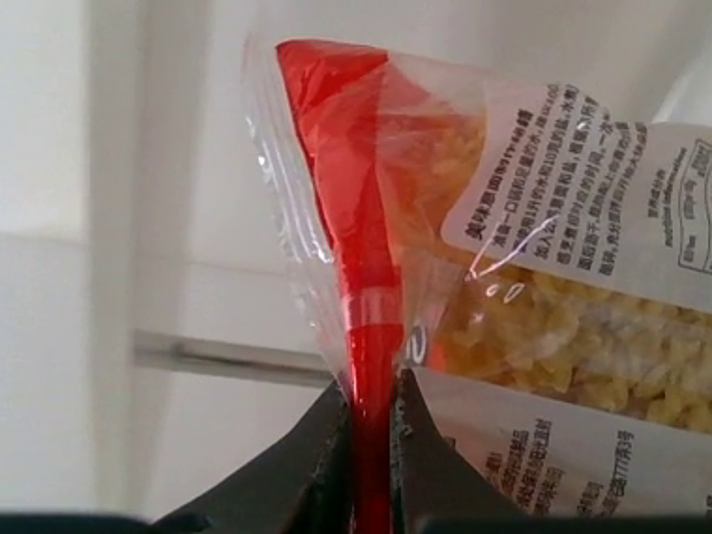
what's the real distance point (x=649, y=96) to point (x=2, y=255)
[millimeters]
Looks like 568 millimeters.
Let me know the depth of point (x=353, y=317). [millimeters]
The depth is 131 millimeters.
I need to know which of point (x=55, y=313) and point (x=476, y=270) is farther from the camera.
Point (x=55, y=313) is the more distant one.
